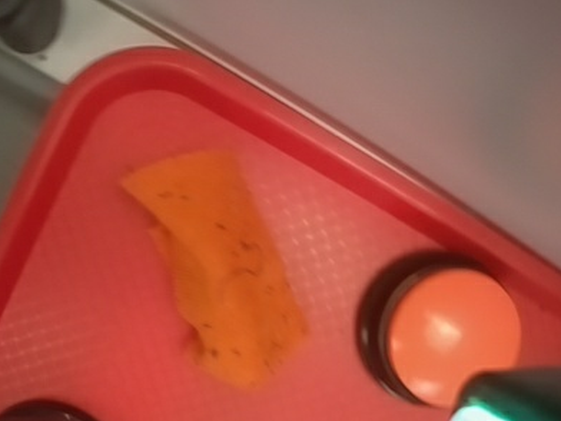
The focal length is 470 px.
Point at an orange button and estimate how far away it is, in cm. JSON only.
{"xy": [451, 335], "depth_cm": 24.2}
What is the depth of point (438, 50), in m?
0.256
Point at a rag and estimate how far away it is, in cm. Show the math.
Location: (218, 267)
Endpoints: (172, 156), (269, 377)
Size in pixels = √((269 - 172)² + (377 - 156)²) = 241 px
Actual size ≈ 10.7 cm
Distance from the camera = focal length · actual size / size in pixels = 470 · 10.7 / 241 = 20.9 cm
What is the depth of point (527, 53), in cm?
26.1
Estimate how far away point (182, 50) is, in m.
0.234
